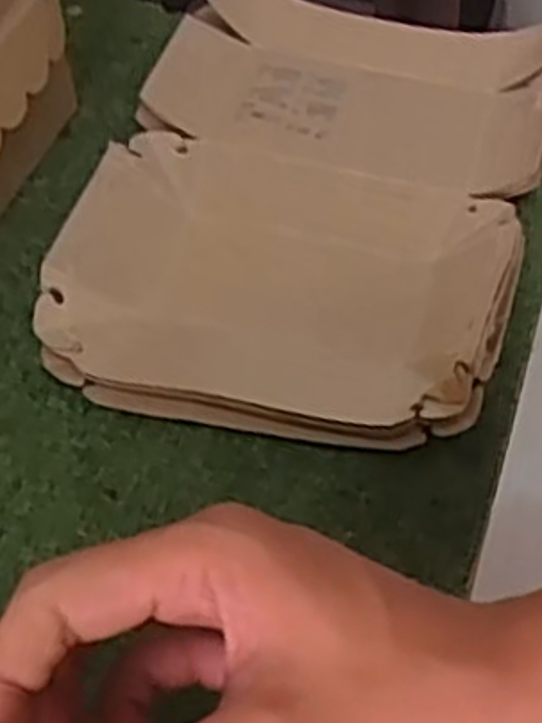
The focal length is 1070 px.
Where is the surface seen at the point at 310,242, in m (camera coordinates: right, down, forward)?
(0.021, -0.059, 0.553)

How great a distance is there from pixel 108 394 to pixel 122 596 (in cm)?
22.0

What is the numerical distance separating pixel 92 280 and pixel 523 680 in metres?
0.313

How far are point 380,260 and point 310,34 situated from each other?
178 mm

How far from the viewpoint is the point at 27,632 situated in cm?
27.0

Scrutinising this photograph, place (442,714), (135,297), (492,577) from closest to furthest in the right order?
(442,714), (135,297), (492,577)

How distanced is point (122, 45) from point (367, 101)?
149 millimetres

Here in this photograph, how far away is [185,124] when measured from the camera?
601 millimetres

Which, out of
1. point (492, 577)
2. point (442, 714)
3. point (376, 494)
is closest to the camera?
point (442, 714)

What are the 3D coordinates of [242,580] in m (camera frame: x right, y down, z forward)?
(-0.007, 0.056, 0.272)

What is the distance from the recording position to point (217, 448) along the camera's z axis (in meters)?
0.477

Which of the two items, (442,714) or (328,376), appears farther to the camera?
(328,376)

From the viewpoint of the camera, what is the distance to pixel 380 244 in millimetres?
549

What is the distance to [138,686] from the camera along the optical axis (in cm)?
33.1

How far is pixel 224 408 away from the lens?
47.8 centimetres

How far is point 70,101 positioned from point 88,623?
0.393 metres

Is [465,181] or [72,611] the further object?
[465,181]

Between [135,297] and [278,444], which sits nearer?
[278,444]

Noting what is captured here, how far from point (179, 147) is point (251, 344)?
14.0 centimetres

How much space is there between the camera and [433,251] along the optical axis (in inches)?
21.17

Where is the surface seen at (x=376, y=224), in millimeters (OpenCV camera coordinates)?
(54, -69, 558)

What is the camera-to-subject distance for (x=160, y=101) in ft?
1.984

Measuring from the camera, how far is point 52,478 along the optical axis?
47.6cm
